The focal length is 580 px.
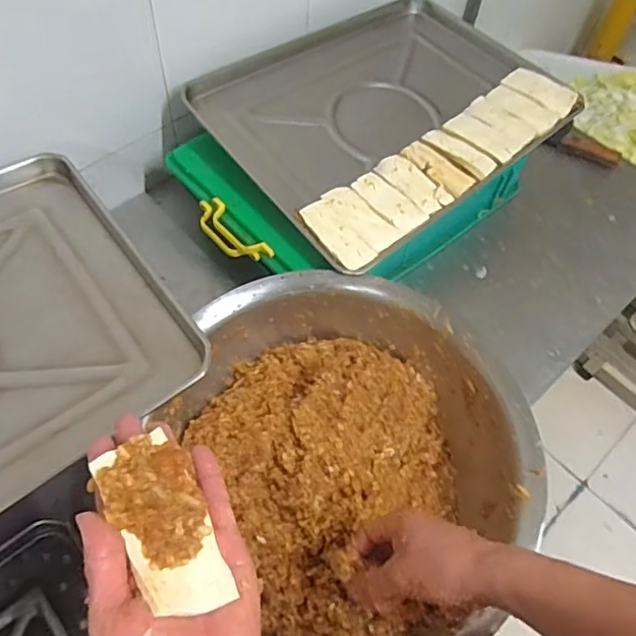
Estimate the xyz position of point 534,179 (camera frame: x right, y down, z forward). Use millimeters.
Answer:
(404, -259, 1091)

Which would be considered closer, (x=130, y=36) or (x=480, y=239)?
(x=130, y=36)

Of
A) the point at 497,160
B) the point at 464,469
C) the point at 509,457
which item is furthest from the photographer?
the point at 497,160

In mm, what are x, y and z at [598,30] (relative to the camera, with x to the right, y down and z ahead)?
(910, -934, 1886)

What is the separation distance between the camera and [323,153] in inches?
35.92

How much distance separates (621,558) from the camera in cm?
147.4

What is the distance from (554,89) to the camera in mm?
991

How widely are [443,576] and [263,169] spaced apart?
588 millimetres

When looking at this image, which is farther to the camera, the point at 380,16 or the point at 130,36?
the point at 380,16

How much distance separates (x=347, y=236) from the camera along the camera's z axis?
0.812m

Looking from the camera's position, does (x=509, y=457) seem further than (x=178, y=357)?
Yes

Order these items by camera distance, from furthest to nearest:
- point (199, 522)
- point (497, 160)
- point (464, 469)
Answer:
point (497, 160) > point (464, 469) > point (199, 522)

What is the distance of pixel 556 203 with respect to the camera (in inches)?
42.27

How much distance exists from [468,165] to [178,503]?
700 millimetres

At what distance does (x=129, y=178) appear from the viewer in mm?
993

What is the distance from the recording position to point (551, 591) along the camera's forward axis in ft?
1.500

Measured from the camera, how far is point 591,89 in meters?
1.705

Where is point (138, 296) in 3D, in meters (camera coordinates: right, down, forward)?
(-0.209, -0.025, 0.677)

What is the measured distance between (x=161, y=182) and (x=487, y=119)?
0.565 m

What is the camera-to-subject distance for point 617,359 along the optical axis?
1681 millimetres

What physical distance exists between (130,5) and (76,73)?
127 millimetres

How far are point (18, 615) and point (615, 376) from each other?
157.8cm

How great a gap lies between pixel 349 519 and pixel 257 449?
5.44 inches
